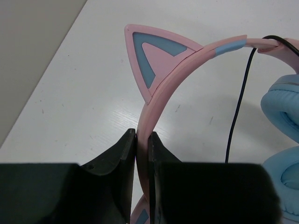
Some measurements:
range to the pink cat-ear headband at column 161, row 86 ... 12.1 cm
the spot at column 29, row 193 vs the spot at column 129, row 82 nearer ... the spot at column 29, row 193
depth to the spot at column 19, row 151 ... 38.8 cm
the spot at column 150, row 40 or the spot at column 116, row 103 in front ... the spot at column 150, row 40
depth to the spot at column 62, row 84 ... 39.9 cm
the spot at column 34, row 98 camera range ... 40.4 cm
